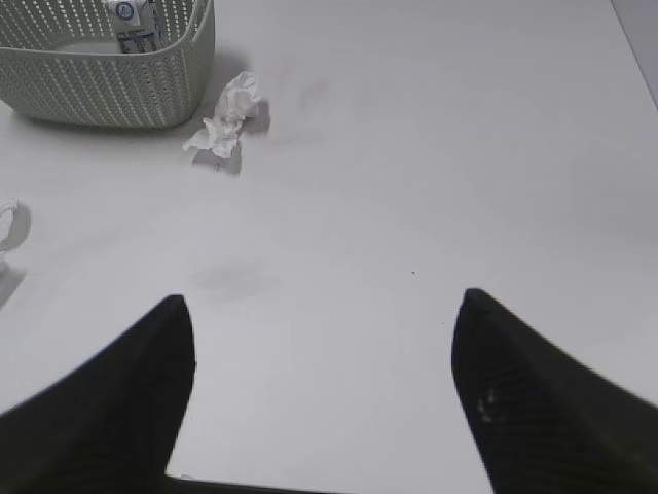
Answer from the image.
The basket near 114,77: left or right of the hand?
Hmm, left.
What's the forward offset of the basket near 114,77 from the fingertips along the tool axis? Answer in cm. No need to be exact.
32 centimetres from the fingertips.
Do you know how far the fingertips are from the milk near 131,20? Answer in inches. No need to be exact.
The milk near 131,20 is 16 inches away.
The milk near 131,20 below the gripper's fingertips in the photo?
No.
